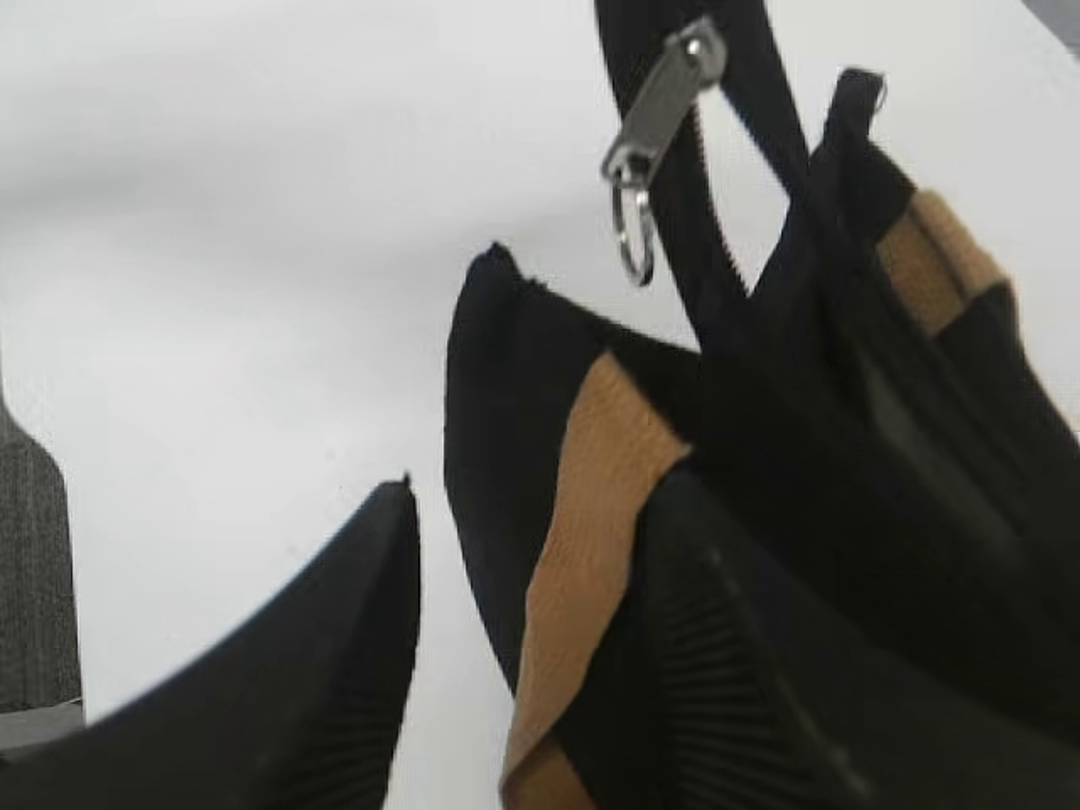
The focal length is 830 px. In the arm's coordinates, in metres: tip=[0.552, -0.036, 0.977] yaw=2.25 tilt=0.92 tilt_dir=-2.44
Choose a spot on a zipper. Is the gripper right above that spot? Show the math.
Zipper: at (662, 105)
Going straight down, the gripper lands at: (543, 704)
Gap right in the picture ~ 0.023 m
Gap up in the picture ~ 0.075 m
Picture right, in the arm's axes = (cos(yaw), sin(yaw)) = (cos(2.25), sin(2.25)) = (-0.628, 0.778)
Picture up, in the arm's axes = (-sin(yaw), cos(yaw)) = (-0.778, -0.628)
Move = gap right * picture right + gap up * picture up = 0.023 * (-0.628, 0.778) + 0.075 * (-0.778, -0.628) = (-0.073, -0.029) m
Target = tip + move = (0.552, -0.036) + (-0.073, -0.029) = (0.479, -0.065) m
Distance to move = sqrt((-0.073)**2 + (-0.029)**2) = 0.079 m
Lined up (within 0.02 m)? 0.079 >= 0.02, so no
